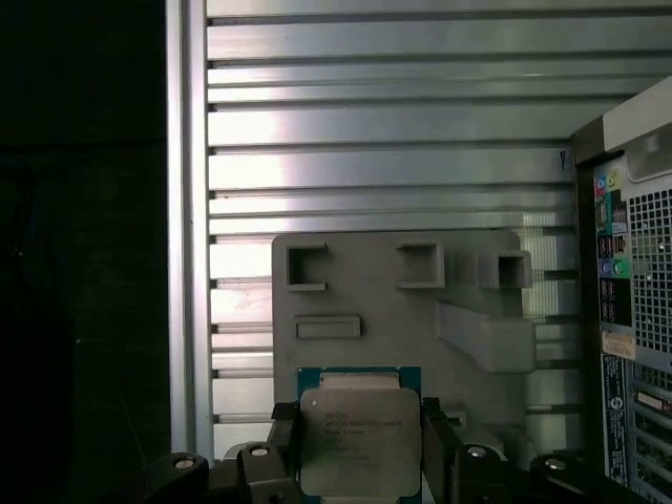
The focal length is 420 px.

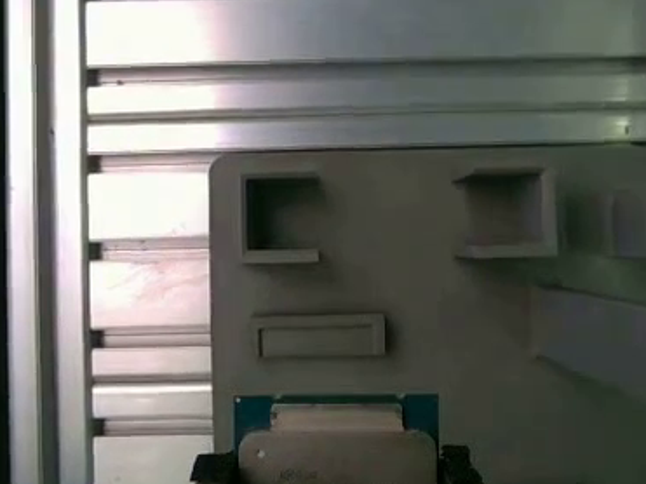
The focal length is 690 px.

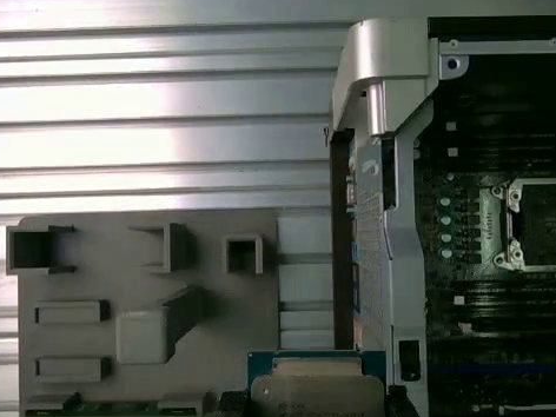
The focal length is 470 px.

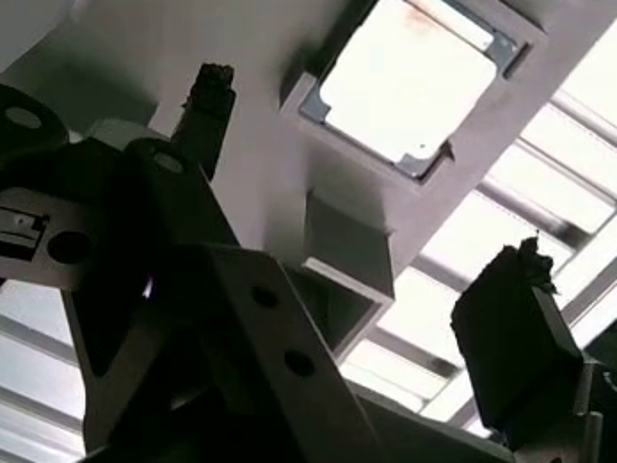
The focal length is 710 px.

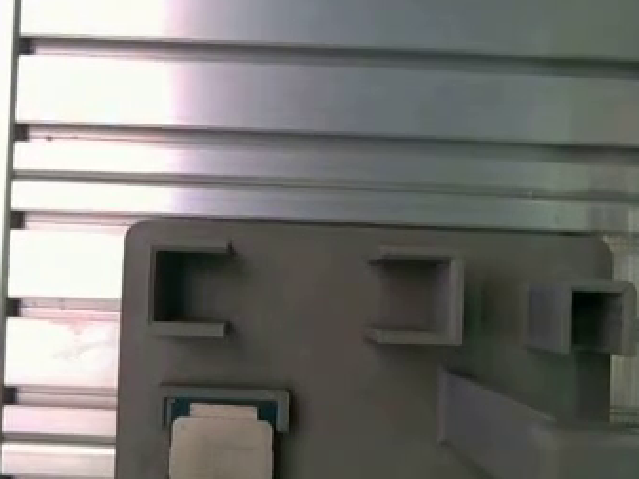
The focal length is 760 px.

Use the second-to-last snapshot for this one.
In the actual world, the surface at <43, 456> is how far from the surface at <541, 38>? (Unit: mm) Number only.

289

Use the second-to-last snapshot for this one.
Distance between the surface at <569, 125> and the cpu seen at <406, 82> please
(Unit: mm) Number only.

69

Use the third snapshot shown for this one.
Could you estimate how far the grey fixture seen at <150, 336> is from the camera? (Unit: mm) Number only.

249

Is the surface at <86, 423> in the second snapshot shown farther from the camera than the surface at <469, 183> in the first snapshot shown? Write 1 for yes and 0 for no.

0

